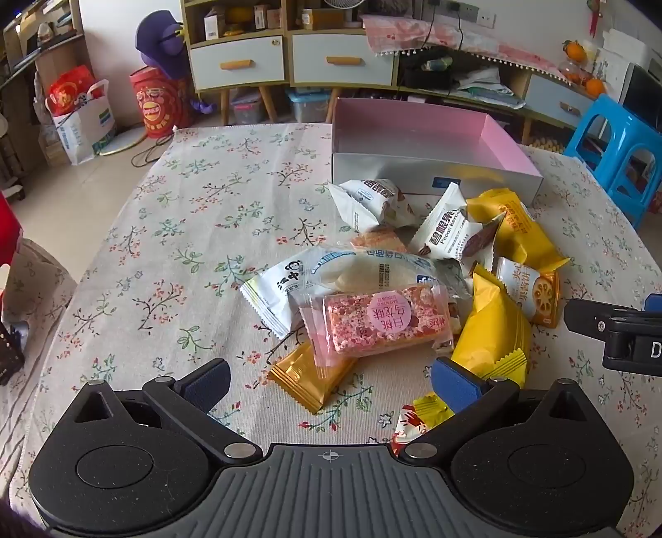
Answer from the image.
1. Tell me the distance from the viewpoint to the pink bar at pixel (380, 323).
18.8cm
2. Depth of the spot at pixel (141, 79) from the viewer?
91.7cm
3. I need to know: is the small gold packet at pixel (310, 380) nearer the camera than the spot at pixel (214, 120) is?
yep
4. Can you tell how far the spot at pixel (113, 380) is from the camera?
19.3cm
5. What's the camera depth reading for the long white packet at pixel (331, 277)?
20.5cm
